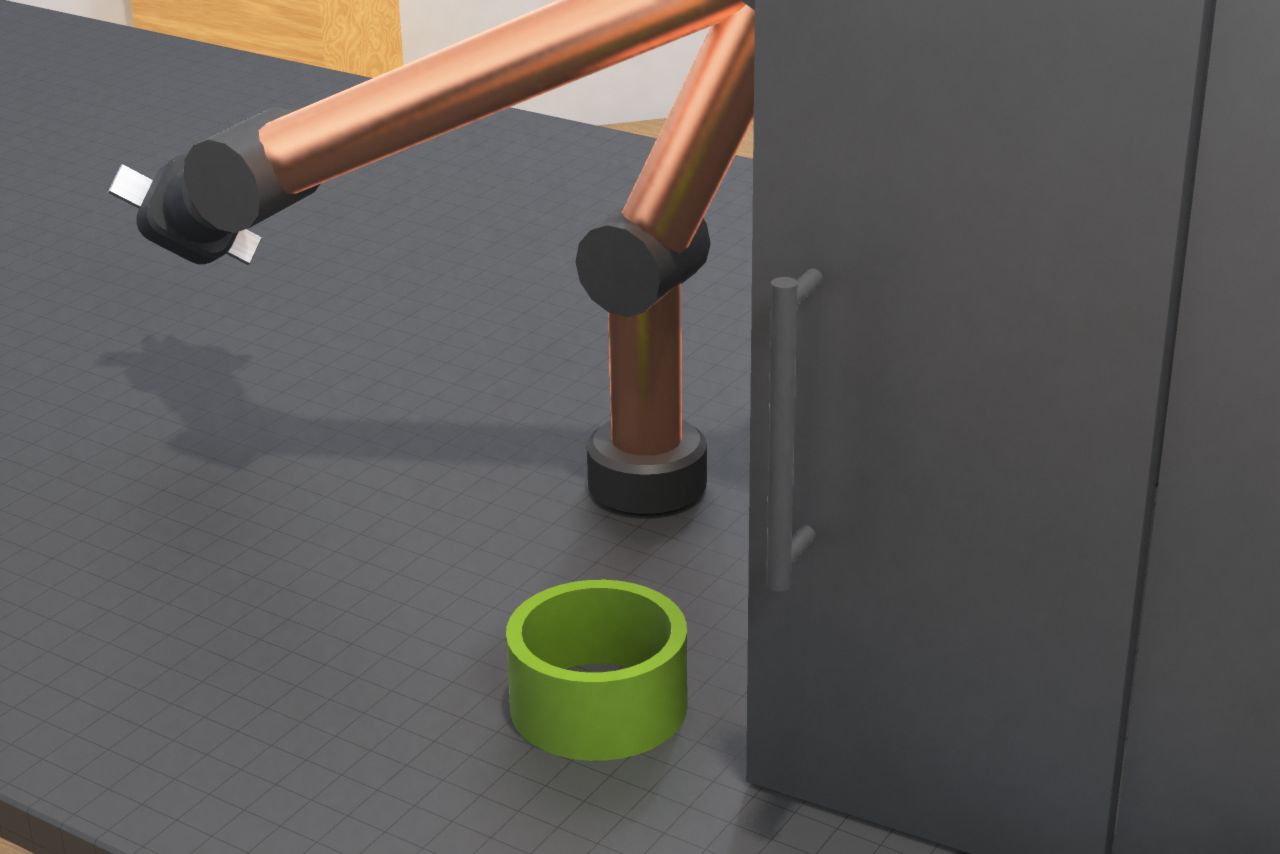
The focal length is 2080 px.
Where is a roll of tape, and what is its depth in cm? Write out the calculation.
Pixel: (597, 699)
Edge pixels: (508, 670), (686, 670)
Size in pixels = 686 − 508 = 178 px
True size ≈ 8.9 cm
Distance = focal length × true size / size in pixels = 2080 × 8.9 / 178 = 104.0 cm
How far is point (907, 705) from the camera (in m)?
0.946
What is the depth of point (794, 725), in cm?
98.5
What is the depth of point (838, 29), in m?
0.816
